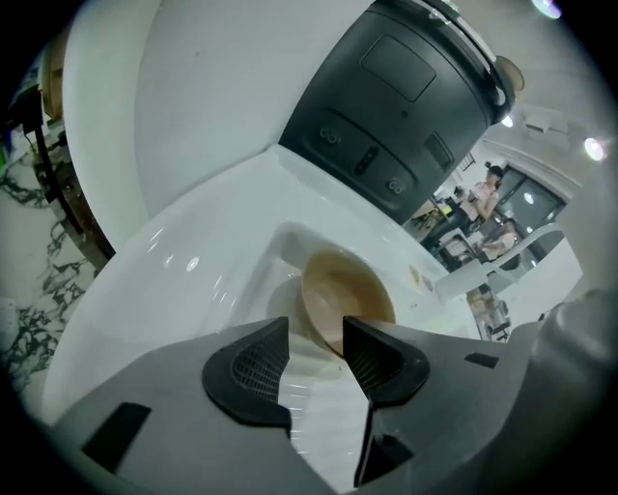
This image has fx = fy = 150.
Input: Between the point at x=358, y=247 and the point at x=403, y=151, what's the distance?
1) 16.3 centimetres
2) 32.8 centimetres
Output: 2
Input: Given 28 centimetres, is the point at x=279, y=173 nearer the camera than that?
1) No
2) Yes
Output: 2
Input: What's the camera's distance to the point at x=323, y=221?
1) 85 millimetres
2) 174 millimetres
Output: 2
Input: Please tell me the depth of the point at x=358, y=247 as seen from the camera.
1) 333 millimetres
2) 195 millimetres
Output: 2
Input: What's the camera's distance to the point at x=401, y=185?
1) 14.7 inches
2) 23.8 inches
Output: 1
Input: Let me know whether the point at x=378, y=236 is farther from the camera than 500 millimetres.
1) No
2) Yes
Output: 1
